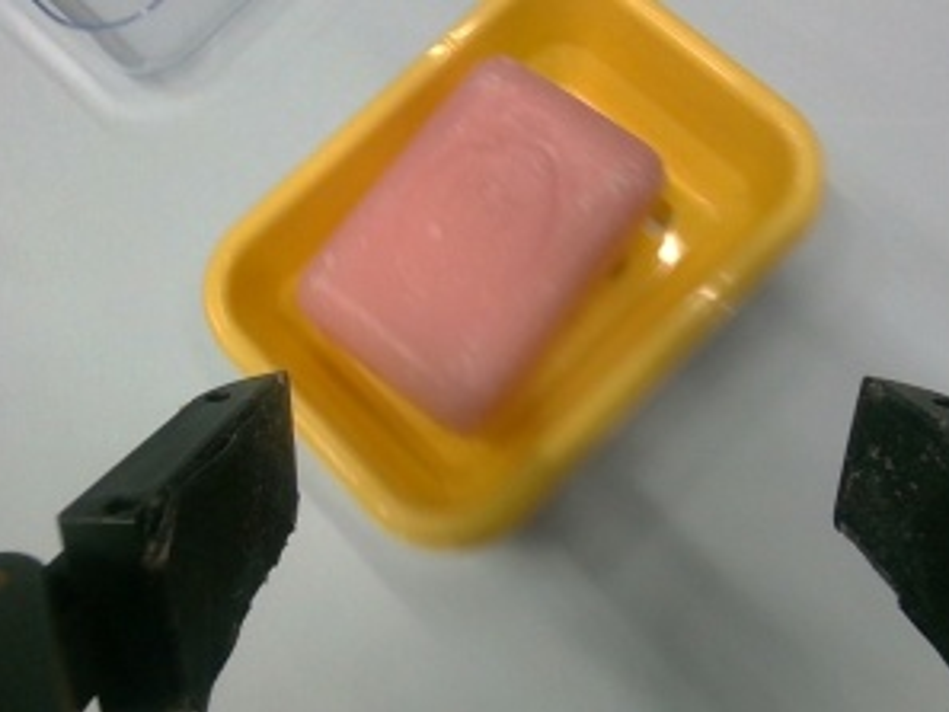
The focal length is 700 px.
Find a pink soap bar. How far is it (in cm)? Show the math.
Pixel: (448, 276)
Opposite edges: (374, 372), (584, 103)
Span in the image = √((584 − 374)² + (372 − 103)²) = 341 px
Physical span ≈ 7.5 cm
Distance from the camera = focal length × physical span ÷ span in the image = 700 × 7.5 ÷ 341 = 15.4 cm
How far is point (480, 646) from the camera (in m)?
0.172
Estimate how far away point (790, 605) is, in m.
0.167
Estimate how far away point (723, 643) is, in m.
0.167
